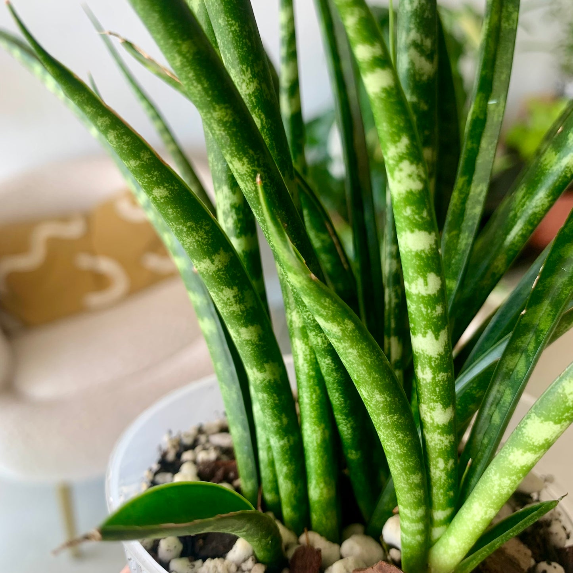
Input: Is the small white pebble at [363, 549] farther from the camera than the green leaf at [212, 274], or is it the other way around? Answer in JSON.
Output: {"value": "small white pebble"}
